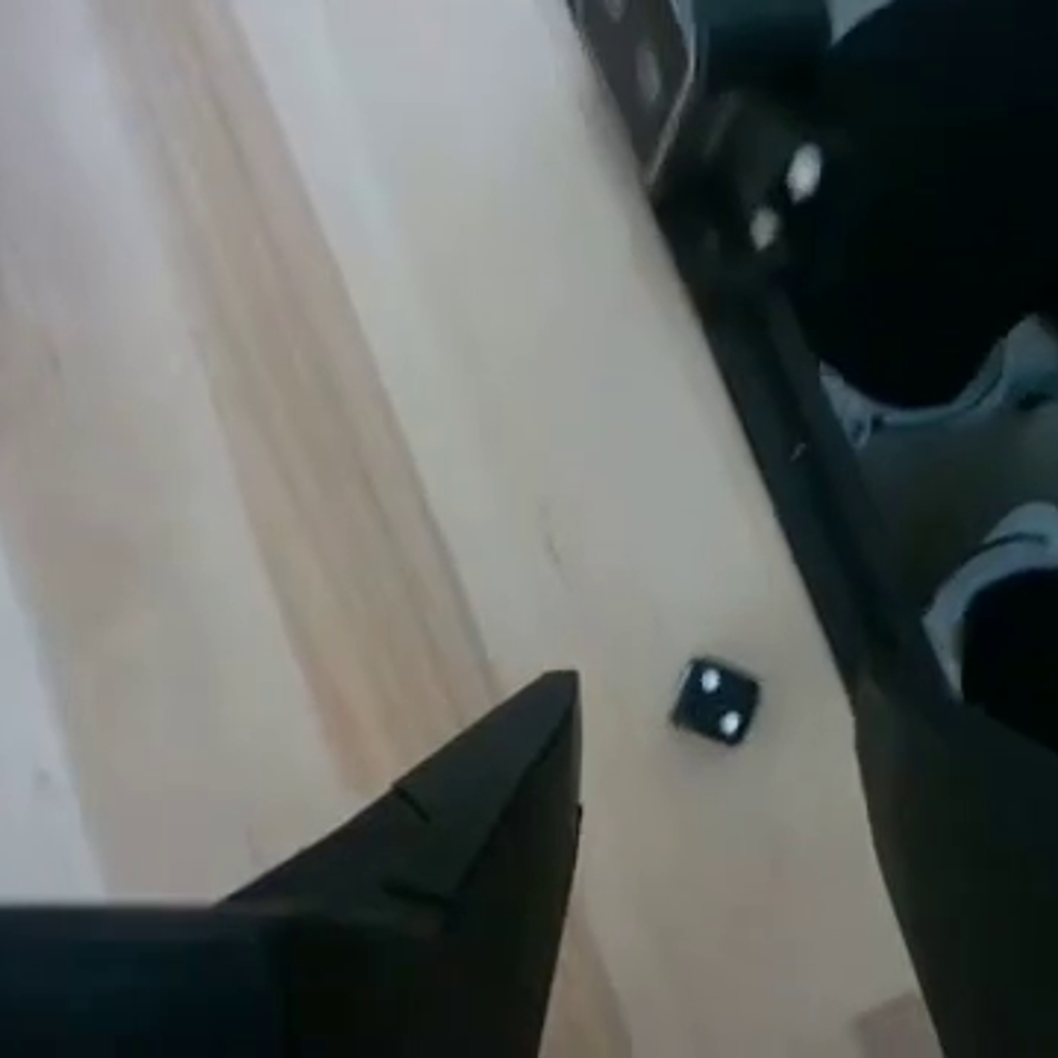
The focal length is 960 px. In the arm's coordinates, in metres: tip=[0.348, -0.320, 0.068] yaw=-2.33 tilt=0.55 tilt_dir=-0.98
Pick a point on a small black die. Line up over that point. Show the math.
Small black die: at (721, 692)
Spot straight below the gripper: (645, 709)
Gap right in the picture ≈ 0.014 m
Gap up in the picture ≈ 0.003 m
Picture right, in the arm's axes = (cos(yaw), sin(yaw)) = (cos(-2.33), sin(-2.33)) = (-0.688, -0.725)
Picture up, in the arm's axes = (-sin(yaw), cos(yaw)) = (0.725, -0.688)
Move = gap right × picture right + gap up × picture up = 0.014 × (-0.688, -0.725) + 0.003 × (0.725, -0.688) = (-0.007, -0.012) m
Target = tip + move = (0.348, -0.320) + (-0.007, -0.012) = (0.341, -0.332) m
Length of the move = √((-0.007)² + (-0.012)²) = 0.014 m
Lined up before the move (within 0.02 m)? 0.014 < 0.02, so yes
